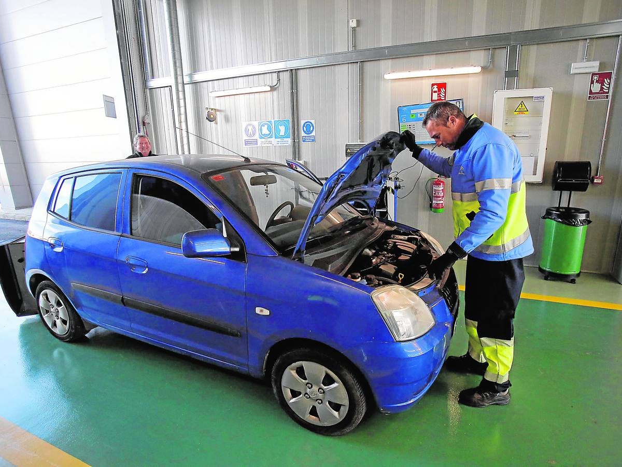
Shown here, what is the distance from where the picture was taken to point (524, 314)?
130 inches

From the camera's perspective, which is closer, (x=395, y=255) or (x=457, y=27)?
(x=395, y=255)

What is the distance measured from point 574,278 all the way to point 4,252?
5.99m

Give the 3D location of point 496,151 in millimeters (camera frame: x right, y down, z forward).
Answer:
(1022, -452, 1902)

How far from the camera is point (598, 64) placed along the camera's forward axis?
12.8 ft

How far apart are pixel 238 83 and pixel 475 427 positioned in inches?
229

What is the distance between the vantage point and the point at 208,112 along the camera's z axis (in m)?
6.27

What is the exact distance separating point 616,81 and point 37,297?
633 centimetres

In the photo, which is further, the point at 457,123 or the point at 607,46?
the point at 607,46

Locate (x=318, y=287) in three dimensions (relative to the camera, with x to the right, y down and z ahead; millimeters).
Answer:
(40, 269, 1752)

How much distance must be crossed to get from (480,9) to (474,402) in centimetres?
450

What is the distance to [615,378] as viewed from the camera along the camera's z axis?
234 cm

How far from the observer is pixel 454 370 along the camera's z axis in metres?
2.52

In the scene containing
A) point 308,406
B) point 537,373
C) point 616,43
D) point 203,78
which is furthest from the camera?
point 203,78

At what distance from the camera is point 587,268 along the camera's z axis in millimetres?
4401

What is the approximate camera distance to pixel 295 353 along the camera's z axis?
74.9 inches

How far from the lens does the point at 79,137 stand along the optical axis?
8.41m

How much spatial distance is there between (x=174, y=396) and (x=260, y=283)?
3.64ft

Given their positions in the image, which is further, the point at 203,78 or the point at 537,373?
the point at 203,78

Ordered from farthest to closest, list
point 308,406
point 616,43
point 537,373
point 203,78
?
point 203,78 > point 616,43 > point 537,373 > point 308,406

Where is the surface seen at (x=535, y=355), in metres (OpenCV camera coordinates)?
(1.73, 0.94, 2.64)

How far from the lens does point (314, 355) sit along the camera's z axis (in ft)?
6.03

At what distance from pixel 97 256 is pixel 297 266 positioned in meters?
1.54
